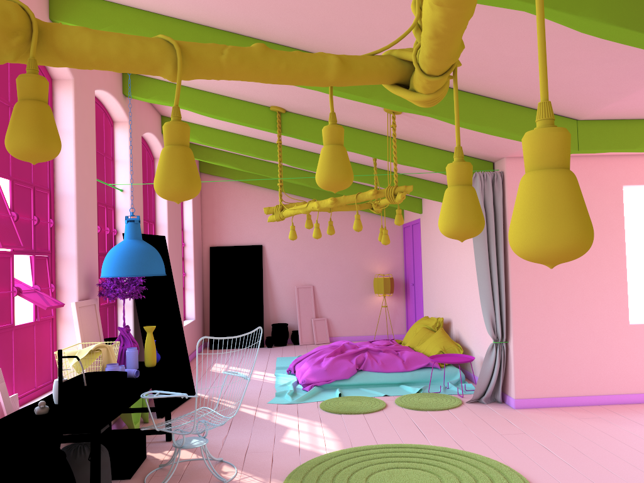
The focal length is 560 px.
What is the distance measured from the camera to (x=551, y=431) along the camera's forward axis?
5.60 meters

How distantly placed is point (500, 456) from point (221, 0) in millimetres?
4422

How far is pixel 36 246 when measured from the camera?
472 cm

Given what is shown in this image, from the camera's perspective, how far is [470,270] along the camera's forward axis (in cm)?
795

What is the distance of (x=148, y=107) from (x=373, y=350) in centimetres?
475

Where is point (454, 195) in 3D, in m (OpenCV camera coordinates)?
(0.29, -0.12, 1.22)

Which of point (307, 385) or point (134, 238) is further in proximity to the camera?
point (307, 385)

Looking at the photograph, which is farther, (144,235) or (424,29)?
(144,235)

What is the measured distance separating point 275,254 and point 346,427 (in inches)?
268

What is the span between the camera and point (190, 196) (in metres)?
1.21

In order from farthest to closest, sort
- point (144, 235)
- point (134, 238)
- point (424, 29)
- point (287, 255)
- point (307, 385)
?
1. point (287, 255)
2. point (307, 385)
3. point (144, 235)
4. point (134, 238)
5. point (424, 29)

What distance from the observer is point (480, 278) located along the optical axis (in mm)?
6635

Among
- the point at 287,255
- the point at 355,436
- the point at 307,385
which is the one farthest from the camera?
the point at 287,255

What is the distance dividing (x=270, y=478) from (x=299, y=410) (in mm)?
2056

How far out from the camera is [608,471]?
4.52 meters

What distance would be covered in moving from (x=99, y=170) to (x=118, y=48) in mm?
5658

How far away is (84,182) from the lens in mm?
5324

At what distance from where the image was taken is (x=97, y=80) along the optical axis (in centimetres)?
578

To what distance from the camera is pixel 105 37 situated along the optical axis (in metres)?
1.18

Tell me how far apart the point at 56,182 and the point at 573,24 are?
438 cm

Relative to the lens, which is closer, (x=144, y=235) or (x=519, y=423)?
(x=519, y=423)

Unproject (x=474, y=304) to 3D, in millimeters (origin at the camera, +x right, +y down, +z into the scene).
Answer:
(2131, 784, 7793)

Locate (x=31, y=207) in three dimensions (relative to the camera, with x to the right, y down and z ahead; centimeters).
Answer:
(-244, -34, 467)
